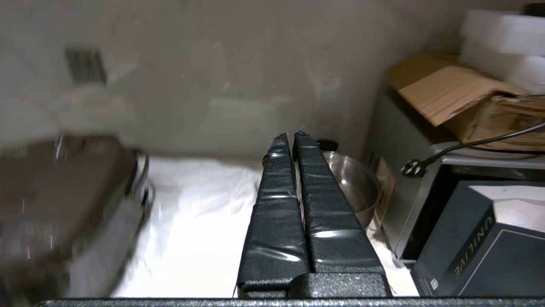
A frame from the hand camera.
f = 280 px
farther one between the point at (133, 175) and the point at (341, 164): the point at (341, 164)
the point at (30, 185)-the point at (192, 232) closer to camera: the point at (30, 185)
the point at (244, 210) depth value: 708mm
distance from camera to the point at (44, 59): 750mm
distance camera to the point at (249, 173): 802mm
